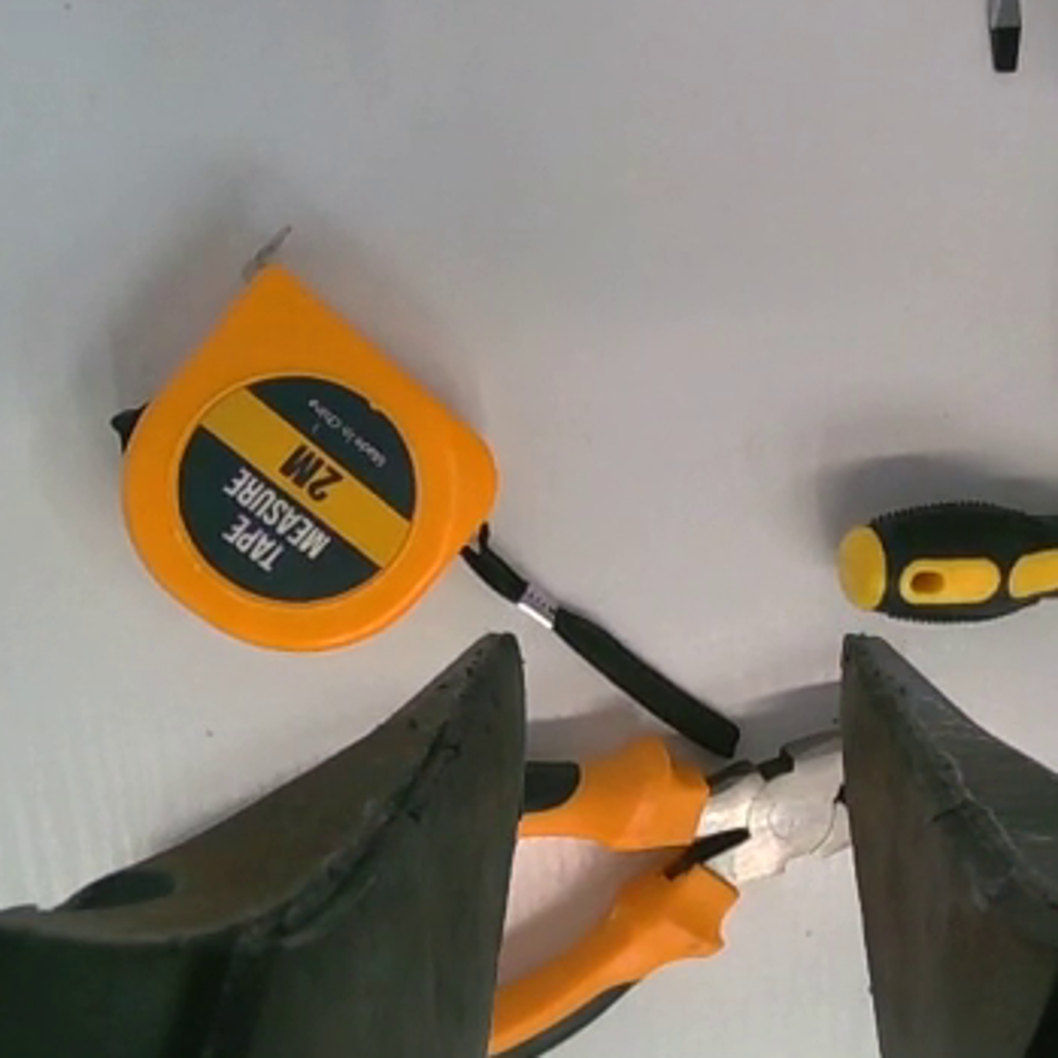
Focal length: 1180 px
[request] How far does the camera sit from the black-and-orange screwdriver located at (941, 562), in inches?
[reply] Roughly 9.7 in.
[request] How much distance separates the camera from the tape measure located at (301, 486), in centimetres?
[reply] Around 20.9 cm.
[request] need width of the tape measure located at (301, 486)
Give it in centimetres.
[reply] My estimate is 5.6 cm.
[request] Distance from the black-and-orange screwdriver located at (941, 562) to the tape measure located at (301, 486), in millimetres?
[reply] Somewhere around 128 mm.
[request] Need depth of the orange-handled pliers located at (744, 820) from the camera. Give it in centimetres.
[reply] The camera is 25.0 cm from the orange-handled pliers located at (744, 820).
